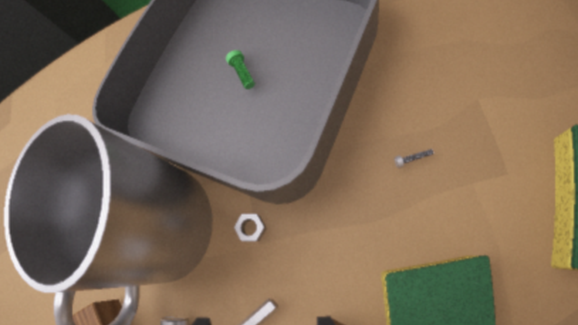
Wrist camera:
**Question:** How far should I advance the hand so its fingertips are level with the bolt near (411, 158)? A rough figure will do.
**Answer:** 10cm

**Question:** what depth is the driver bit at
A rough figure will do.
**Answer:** 19cm

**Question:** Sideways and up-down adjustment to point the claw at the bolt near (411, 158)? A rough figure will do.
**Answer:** right by 8cm, up by 3cm

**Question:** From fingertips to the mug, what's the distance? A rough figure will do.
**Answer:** 7cm

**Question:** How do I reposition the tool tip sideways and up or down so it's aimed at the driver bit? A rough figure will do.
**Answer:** left by 1cm, down by 6cm

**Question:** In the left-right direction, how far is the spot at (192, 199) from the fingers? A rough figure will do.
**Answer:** left by 5cm

